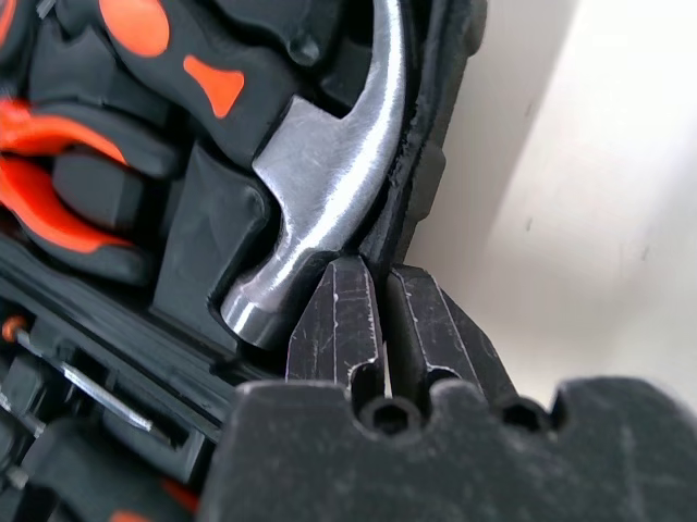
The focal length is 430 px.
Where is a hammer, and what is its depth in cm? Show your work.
Pixel: (325, 163)
Opposite edges: (225, 322), (405, 36)
Size in pixels = √((405 - 225)² + (322 - 36)²) = 338 px
Real size ≈ 8.1 cm
Distance from the camera = focal length × real size / size in pixels = 430 × 8.1 / 338 = 10.3 cm
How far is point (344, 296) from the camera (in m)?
0.082
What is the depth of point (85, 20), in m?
0.138
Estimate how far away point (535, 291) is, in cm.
10.8
